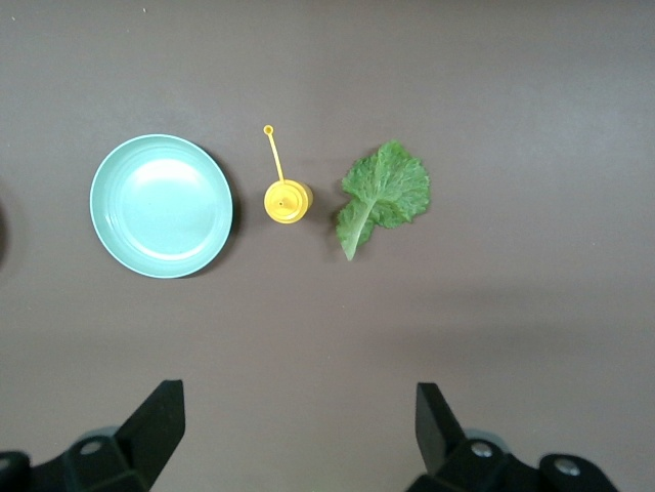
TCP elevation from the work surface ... 0.42m.
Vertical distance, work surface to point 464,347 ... 0.00m.
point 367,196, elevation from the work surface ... 0.02m.
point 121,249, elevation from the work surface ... 0.02m.
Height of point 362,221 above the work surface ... 0.03m.
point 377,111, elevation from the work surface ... 0.00m.
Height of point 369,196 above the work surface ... 0.02m.
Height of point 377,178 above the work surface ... 0.02m.
